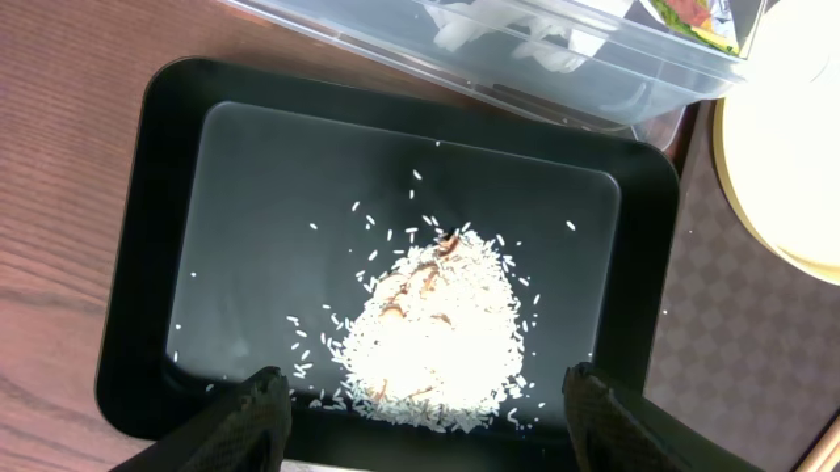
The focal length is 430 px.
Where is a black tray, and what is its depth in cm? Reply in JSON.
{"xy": [269, 148], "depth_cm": 24.2}
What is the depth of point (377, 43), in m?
0.241
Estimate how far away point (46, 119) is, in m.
0.238
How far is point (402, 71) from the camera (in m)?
0.246
